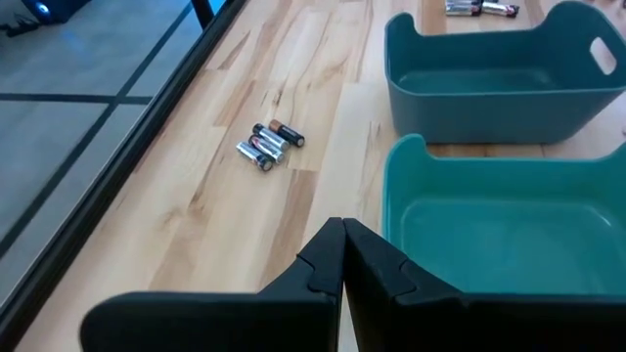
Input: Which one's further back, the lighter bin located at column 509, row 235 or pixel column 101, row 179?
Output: Pixel column 101, row 179
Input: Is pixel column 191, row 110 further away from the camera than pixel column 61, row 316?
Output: Yes
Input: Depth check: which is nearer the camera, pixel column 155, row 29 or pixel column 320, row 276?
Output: Pixel column 320, row 276
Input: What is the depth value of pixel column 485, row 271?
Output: 0.245m
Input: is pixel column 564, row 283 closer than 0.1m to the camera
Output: No
